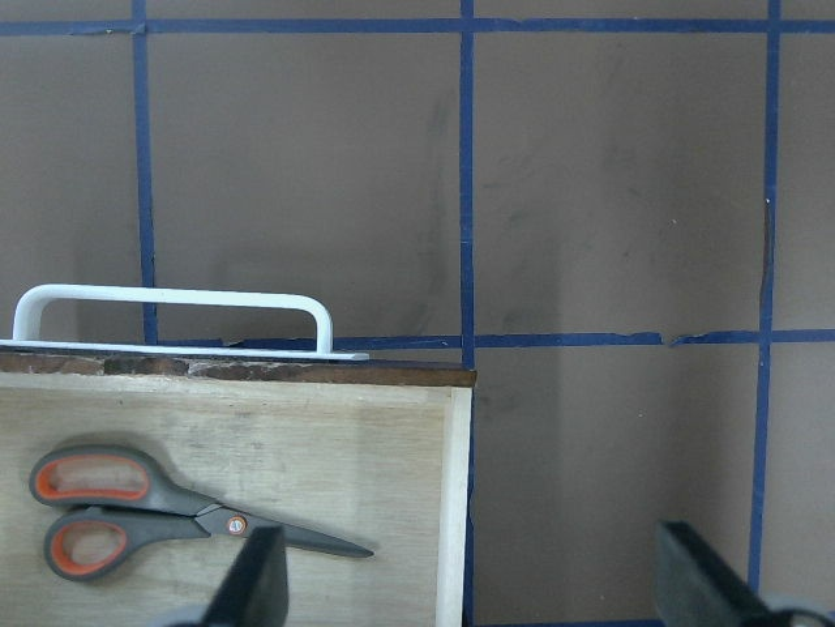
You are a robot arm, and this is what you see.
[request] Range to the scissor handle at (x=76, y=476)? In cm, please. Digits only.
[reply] 34.6
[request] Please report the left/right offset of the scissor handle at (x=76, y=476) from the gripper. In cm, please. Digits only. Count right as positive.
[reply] -21.1
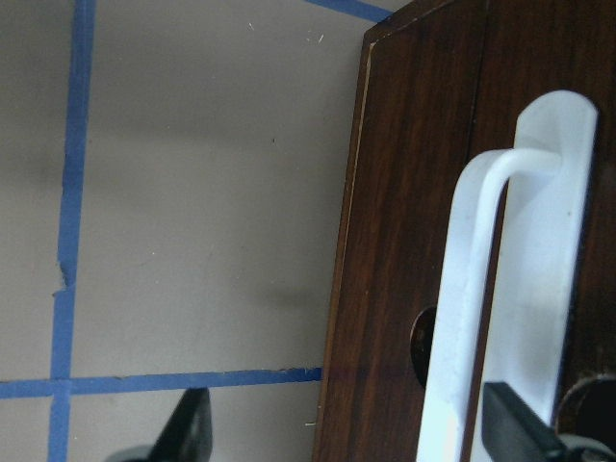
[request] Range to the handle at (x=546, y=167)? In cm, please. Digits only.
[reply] 14.4
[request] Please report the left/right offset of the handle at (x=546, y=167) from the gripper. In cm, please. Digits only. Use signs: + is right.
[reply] 6.4
